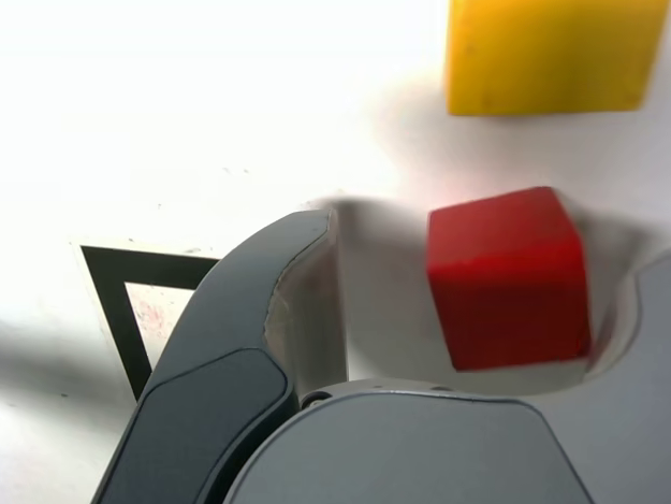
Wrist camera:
What's the z-distance of the yellow cube at <546, 47> from the camera? Spell it out.
Answer:
Nine centimetres.
Guess how far the surface at <129, 20> is from the lens. Spell it out.
Answer:
Fourteen centimetres.
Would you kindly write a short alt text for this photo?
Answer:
Gripper reaching around a red cube, with a yellow block nearby
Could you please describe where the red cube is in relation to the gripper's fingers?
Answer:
The red cube is between the gripper's two fingers.
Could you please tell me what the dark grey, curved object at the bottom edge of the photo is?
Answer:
A robot gripper
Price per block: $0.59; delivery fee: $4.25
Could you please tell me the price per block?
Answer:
$0.59
